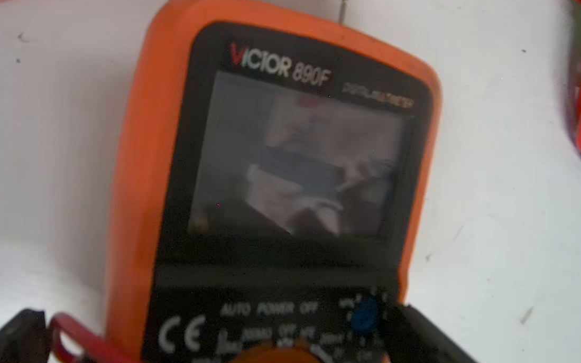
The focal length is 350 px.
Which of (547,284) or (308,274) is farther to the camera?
(547,284)

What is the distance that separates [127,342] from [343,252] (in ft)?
0.172

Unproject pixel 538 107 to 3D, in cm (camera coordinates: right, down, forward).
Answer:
(9.7, -3.0, 16.5)

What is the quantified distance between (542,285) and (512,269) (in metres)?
0.016

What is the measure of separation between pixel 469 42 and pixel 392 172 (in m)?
0.082

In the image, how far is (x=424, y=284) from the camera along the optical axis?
6.35 inches

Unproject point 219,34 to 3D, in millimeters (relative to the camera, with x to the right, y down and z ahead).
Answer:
(-14, -28, 68)

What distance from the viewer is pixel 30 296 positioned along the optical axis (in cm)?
11.3

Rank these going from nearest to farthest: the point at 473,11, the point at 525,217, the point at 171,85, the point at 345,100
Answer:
the point at 171,85
the point at 345,100
the point at 473,11
the point at 525,217

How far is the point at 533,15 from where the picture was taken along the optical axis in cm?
15.7

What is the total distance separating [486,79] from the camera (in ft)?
0.509

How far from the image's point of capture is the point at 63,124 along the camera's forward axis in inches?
4.21

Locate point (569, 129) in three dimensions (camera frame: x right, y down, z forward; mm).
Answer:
(111, -22, 171)

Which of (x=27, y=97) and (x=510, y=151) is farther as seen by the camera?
(x=510, y=151)

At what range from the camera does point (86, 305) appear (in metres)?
0.120

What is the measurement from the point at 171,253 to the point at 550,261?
16.7 cm

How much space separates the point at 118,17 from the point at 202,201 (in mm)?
76

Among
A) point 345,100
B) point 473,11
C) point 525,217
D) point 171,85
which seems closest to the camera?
point 171,85

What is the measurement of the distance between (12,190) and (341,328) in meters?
0.108

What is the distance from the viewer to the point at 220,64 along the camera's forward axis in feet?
0.228

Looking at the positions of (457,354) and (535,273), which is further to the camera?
(535,273)

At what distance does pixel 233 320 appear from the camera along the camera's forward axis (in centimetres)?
8.2

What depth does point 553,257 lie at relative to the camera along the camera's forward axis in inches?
7.03
